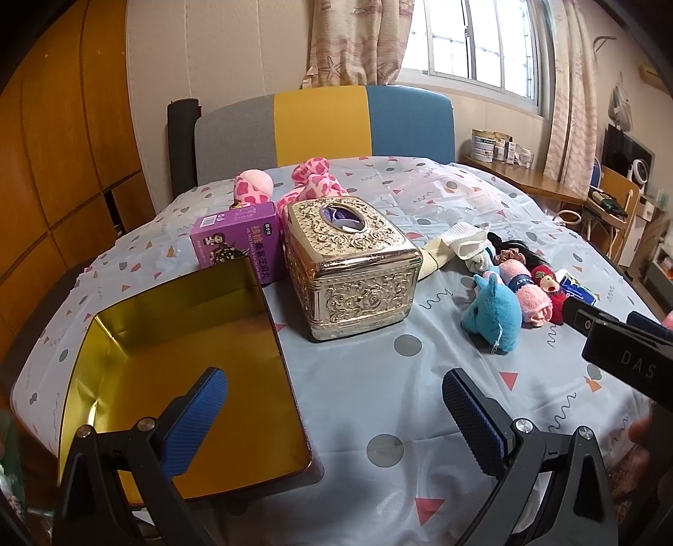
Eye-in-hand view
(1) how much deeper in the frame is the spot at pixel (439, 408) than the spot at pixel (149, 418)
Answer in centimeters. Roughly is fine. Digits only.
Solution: 14
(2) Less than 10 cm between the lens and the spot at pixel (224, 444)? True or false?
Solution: False
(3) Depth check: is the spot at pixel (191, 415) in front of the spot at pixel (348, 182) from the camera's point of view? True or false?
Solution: True
